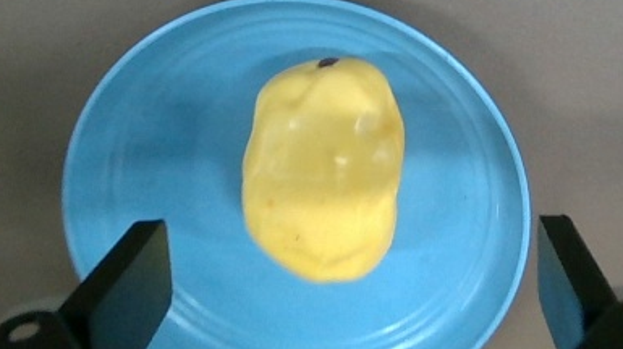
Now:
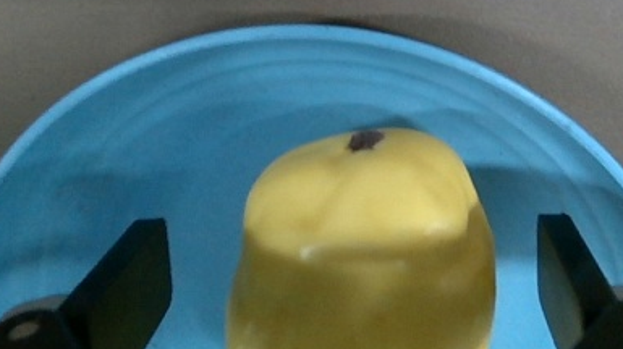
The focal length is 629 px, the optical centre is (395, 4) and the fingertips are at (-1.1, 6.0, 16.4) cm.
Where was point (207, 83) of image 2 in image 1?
[233, 31]
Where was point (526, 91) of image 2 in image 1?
[426, 39]
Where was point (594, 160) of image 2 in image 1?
[467, 83]
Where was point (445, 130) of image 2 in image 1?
[380, 65]
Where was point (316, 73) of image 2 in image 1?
[300, 27]
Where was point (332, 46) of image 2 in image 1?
[309, 8]
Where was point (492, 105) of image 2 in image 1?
[407, 48]
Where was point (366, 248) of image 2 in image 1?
[325, 117]
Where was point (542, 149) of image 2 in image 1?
[437, 76]
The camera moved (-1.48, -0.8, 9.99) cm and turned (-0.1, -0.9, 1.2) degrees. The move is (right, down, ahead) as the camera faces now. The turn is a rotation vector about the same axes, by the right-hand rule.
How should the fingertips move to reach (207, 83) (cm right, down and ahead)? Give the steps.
Same point in image 1: (233, 31)
Lens distortion: small
With the camera's turn undone = (233, 31) rotated by (0.1, 0.9, -1.2) degrees = (244, 33)
Disparity in y = 33 - 83 = -50 px
Pixels from centre = 33 - 4 = 29 px
Depth = (focal length · move down - pixels from centre · move ahead) / disparity = (629 · (-0.8) - 29 · 9.99) / (-50) = (-503.2 - 289.71) / (-50) = -792.91 / (-50) = 15.9 cm
Right of the camera = (x - centre x) · depth / focal length = (207 - 395) · 15.9 / 629 = -4.8 cm
Down from the camera = (y - centre y) · depth / focal length = (83 - 4) · 15.9 / 629 = 2.0 cm
Offset = (right, down, depth) - fingertips = (-4.8, 2.0, 15.9) - (-1.1, 6.0, 16.4) = (-3.7, -4.0, -0.5) cm
Between the fingers? no
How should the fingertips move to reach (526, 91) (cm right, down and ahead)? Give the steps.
Same point in image 1: (426, 39)
Lens distortion: small
With the camera's turn undone = (426, 39) rotated by (0.1, 0.9, -1.2) degrees = (437, 37)
Disparity in x = 437 - 526 = -89 px
Pixels from centre = 437 - 395 = 42 px
Depth = (focal length · move right - pixels from centre · move ahead) / disparity = (629 · (-1.48) - 42 · 9.99) / (-89) = (-930.92 - 419.58) / (-89) = -1350.5 / (-89) = 15.2 cm
Right of the camera = (x - centre x) · depth / focal length = (526 - 395) · 15.2 / 629 = 3.2 cm
Down from the camera = (y - centre y) · depth / focal length = (91 - 4) · 15.2 / 629 = 2.1 cm
Offset = (right, down, depth) - fingertips = (3.2, 2.1, 15.2) - (-1.1, 6.0, 16.4) = (4.3, -3.9, -1.2) cm
Between the fingers? no
